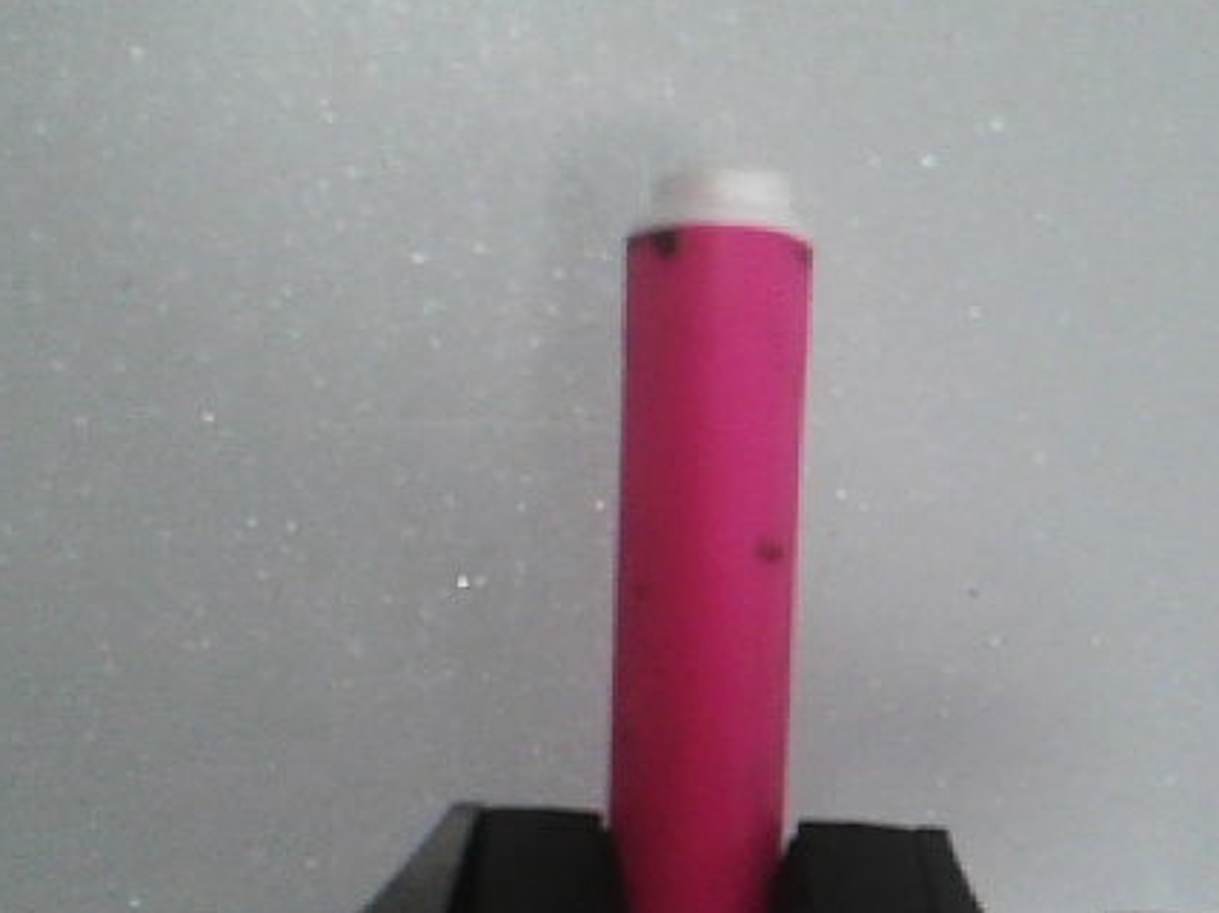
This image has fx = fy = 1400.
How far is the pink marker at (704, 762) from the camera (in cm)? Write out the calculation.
Physical span ≈ 1.4 cm
Endpoints: (614, 760), (783, 765)
Apparent span = √((783 − 614)² + (765 − 760)²) = 169 px
Distance = focal length × physical span / apparent span = 1400 × 1.4 / 169 = 11.6 cm
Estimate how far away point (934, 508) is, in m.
0.128
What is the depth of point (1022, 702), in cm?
13.0
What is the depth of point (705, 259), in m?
0.108
